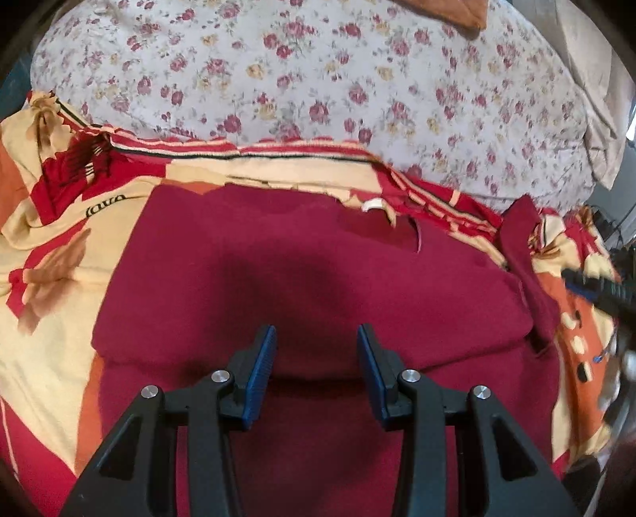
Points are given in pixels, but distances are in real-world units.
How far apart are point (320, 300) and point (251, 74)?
29.2 centimetres

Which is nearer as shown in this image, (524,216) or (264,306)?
(264,306)

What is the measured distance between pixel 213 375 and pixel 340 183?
262 mm

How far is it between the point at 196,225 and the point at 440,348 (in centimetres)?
18.7

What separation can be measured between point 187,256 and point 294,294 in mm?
71

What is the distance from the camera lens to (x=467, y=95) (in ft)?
0.890

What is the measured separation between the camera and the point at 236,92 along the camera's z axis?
239 millimetres

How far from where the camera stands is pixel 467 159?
0.311 m

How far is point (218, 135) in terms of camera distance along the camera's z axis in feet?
0.863

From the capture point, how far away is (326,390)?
0.117 m

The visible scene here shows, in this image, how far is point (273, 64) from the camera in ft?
0.751

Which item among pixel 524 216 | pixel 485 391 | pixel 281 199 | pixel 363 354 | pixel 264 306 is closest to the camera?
pixel 485 391

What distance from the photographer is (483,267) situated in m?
0.231

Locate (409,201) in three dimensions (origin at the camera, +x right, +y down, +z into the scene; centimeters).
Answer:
(12.2, -8.7, 30.5)

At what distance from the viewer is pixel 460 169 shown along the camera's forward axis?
1.040 feet

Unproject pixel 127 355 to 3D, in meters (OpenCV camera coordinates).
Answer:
(-0.103, 0.048, 0.095)

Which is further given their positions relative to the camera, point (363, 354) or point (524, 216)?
point (524, 216)
